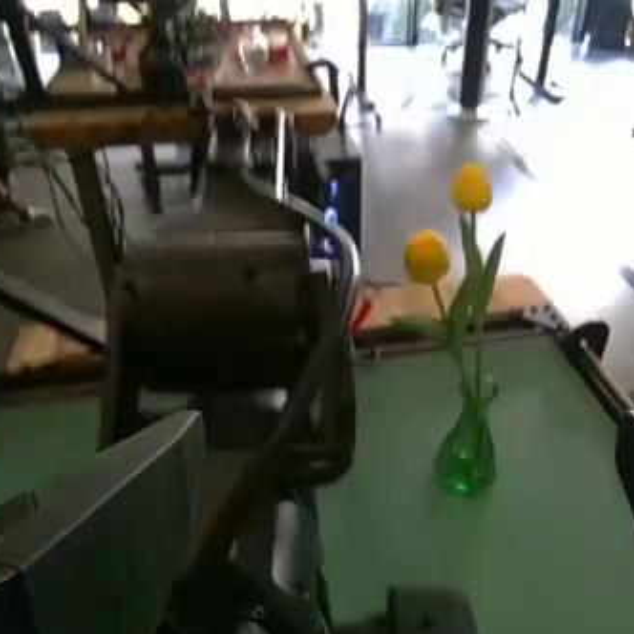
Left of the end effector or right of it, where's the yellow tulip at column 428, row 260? right
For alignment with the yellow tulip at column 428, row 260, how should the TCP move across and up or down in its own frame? right by 0.032m, down by 0.048m
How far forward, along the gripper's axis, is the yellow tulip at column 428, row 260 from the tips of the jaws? 0.335m
